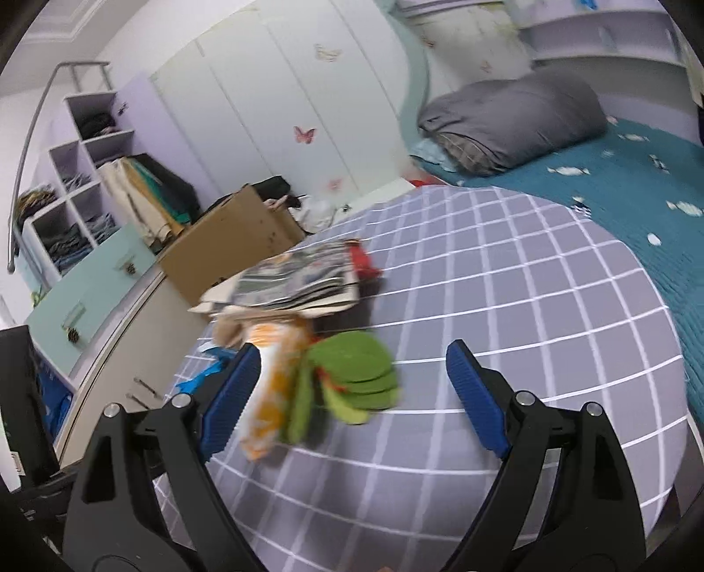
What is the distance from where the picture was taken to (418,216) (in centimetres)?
34.0

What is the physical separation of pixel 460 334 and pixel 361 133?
1478mm

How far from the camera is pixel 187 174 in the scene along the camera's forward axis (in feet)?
4.325

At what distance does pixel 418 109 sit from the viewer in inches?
51.79

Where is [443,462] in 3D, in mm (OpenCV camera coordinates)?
(48, 101, 112)

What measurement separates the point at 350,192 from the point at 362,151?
25.9 centimetres

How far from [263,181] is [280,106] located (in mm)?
452

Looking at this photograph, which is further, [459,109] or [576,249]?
[459,109]

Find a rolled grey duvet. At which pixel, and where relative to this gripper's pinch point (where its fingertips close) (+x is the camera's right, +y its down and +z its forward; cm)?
[515, 123], offset (61.4, -59.8, 65.6)

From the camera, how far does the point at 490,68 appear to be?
3.844ft

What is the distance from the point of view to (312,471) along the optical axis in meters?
0.140

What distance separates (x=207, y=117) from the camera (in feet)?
4.042

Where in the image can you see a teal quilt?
[638, 176]

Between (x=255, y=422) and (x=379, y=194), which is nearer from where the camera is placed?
(x=255, y=422)

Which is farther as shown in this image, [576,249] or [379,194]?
[379,194]

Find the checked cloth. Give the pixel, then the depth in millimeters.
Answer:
[528, 286], 171 millimeters

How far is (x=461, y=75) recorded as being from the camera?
1.215 metres

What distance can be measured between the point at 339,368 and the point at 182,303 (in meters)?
1.121

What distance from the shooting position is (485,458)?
0.102 meters

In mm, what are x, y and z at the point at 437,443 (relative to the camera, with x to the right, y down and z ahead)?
(46, 95, 123)
